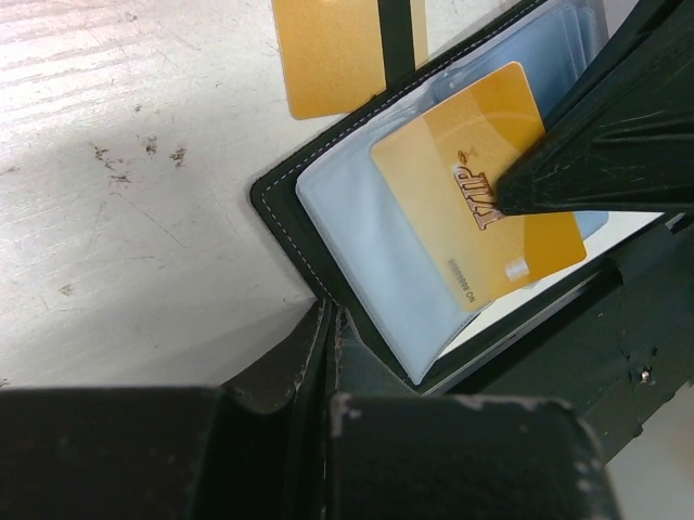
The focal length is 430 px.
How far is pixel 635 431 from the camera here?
30.1 centimetres

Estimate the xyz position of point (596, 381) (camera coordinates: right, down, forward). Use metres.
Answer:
(0.155, 0.072, 0.259)

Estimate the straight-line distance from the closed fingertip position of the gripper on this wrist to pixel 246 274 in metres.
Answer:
0.033

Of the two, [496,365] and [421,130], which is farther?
[496,365]

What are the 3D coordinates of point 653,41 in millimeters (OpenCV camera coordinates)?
(86, -62, 117)

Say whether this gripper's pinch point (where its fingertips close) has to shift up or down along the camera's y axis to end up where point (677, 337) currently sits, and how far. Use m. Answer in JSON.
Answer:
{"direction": "down", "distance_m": 0.034}

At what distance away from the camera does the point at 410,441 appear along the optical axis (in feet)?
0.103

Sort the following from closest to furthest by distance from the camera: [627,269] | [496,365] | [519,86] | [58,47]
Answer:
[58,47]
[519,86]
[496,365]
[627,269]

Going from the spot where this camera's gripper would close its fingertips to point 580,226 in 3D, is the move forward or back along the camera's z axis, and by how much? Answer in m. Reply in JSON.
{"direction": "forward", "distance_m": 0.024}

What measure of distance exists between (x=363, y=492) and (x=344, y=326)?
0.090 meters

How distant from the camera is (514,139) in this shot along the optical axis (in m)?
0.143

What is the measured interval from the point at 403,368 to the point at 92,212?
122 mm

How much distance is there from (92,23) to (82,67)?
0.42 inches

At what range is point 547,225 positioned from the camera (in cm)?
15.6

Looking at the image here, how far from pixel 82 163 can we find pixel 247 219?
4.5 centimetres

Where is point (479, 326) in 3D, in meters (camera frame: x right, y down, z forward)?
(0.062, 0.028, 0.196)

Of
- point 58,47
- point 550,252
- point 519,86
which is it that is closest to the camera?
point 58,47

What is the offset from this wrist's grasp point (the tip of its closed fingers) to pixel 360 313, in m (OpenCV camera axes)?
(0.011, 0.001, 0.008)

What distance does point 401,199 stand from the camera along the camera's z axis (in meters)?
0.147

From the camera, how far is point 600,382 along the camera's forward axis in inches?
10.27

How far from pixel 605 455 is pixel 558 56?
261mm

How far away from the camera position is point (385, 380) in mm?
83

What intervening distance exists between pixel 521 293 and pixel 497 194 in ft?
0.242

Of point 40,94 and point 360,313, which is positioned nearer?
point 40,94

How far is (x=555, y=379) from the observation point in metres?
0.238

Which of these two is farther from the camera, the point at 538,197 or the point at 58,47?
the point at 538,197

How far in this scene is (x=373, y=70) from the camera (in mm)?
138
